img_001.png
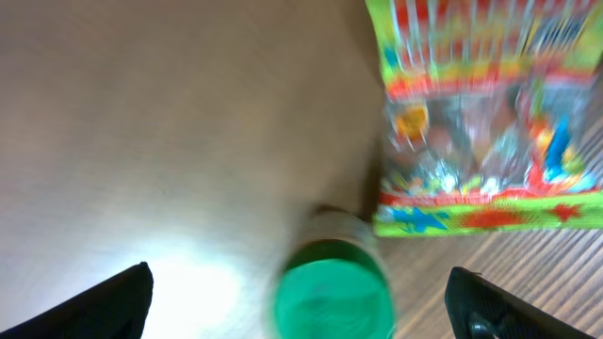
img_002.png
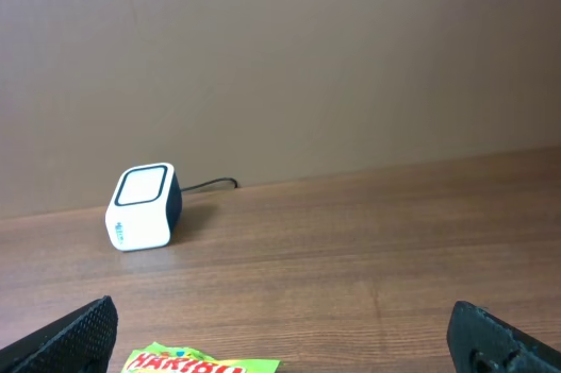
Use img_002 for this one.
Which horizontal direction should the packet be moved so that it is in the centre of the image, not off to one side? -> Right
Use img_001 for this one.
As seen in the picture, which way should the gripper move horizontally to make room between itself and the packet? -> Left
